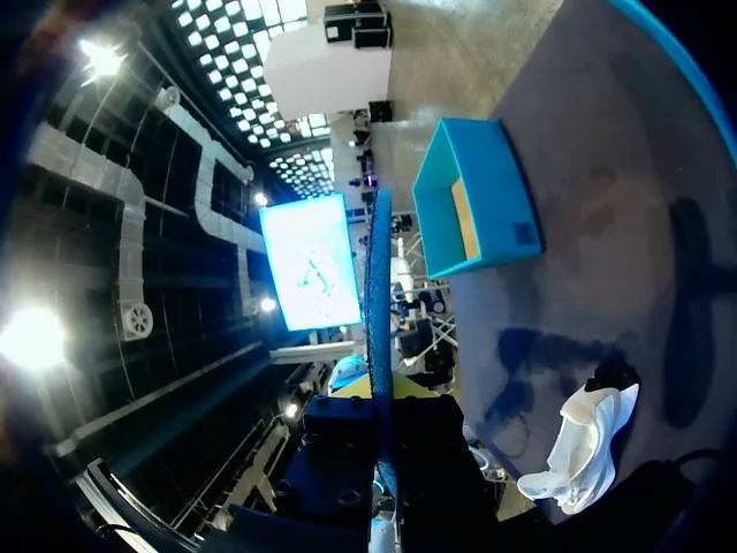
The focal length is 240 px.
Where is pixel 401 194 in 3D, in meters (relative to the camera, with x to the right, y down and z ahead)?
(0.357, -1.905, 4.948)

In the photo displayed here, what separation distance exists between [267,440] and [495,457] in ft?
22.907

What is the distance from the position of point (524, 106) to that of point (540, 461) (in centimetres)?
76.1

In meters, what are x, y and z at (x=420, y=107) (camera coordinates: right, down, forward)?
(0.498, -2.410, 2.676)

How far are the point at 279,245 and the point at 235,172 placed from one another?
217.92 inches

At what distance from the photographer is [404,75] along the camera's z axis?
9.407 feet

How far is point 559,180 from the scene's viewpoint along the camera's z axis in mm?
296

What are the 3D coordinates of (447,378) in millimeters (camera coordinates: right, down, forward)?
(978, 1484, 3501)

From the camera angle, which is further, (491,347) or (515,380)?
(491,347)

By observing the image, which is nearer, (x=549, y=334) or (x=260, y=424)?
(x=549, y=334)

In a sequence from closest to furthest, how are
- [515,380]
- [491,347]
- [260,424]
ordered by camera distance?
[515,380]
[491,347]
[260,424]

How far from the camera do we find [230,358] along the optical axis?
4.813m

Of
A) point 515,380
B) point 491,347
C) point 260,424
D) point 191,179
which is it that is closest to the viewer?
point 515,380

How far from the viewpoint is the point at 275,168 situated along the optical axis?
6.595 meters

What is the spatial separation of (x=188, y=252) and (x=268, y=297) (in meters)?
3.168

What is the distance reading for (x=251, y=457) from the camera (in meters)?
4.410

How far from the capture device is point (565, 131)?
0.240 metres

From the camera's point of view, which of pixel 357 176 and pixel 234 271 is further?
pixel 357 176

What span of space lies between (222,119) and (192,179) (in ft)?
6.930

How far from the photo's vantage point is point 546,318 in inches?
15.55

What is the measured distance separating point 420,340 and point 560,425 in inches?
97.11

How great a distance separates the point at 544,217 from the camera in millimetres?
360

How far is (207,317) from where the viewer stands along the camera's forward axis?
4.291m
